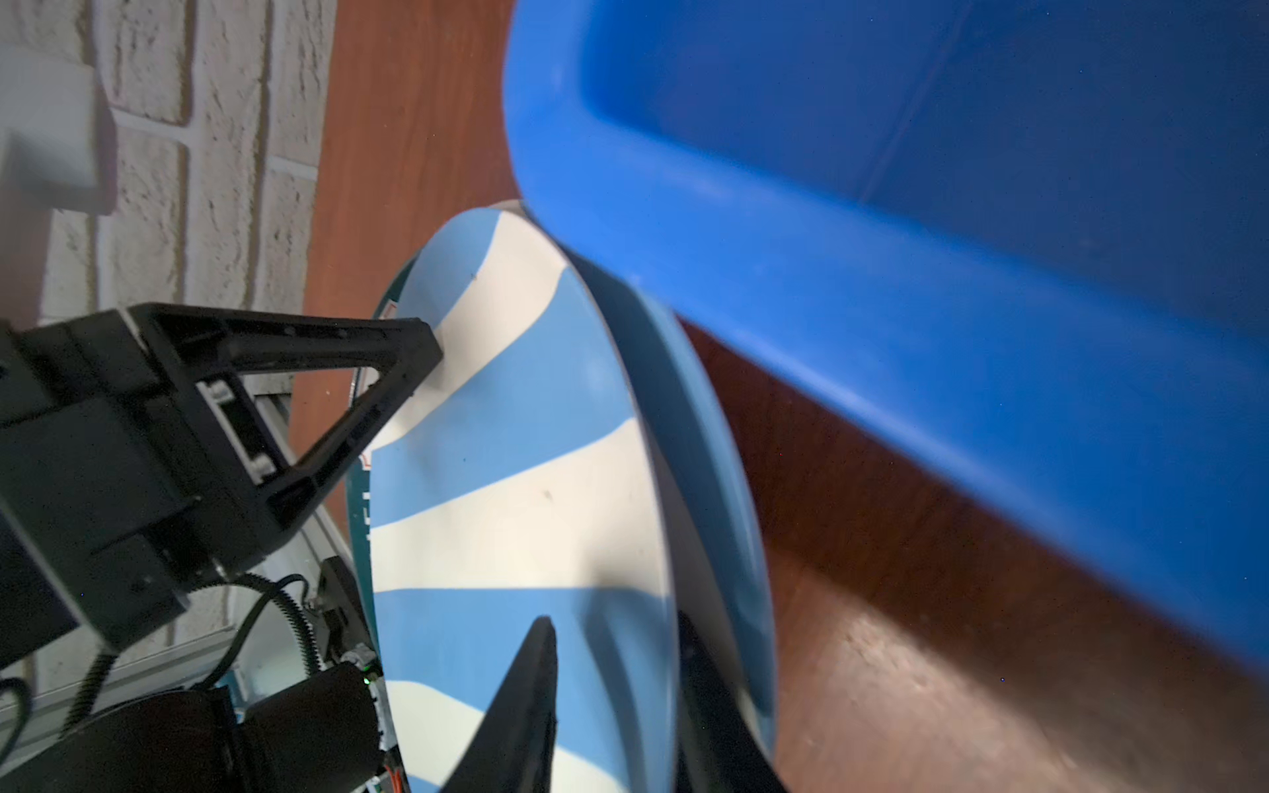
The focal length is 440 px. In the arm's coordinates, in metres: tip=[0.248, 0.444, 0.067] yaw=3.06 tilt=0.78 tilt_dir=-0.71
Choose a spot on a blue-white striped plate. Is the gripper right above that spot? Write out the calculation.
Blue-white striped plate: at (514, 481)
Going straight down, the gripper lands at: (604, 640)
Gap right in the image ≈ -0.040 m
Gap up in the image ≈ 0.025 m
Image right, in the arm's axes = (cos(yaw), sin(yaw)) = (cos(3.06), sin(3.06)) = (-0.997, 0.082)
Image up, in the arm's axes = (-sin(yaw), cos(yaw)) = (-0.082, -0.997)
Move = gap right × image right + gap up × image up = -0.040 × (-0.997, 0.082) + 0.025 × (-0.082, -0.997) = (0.038, -0.028) m
Target = tip + move = (0.248, 0.444) + (0.038, -0.028) = (0.286, 0.416) m
Length of the move = √(0.038² + (-0.028)²) = 0.047 m
Lined up (within 0.02 m)? 0.047 ≥ 0.02, so no
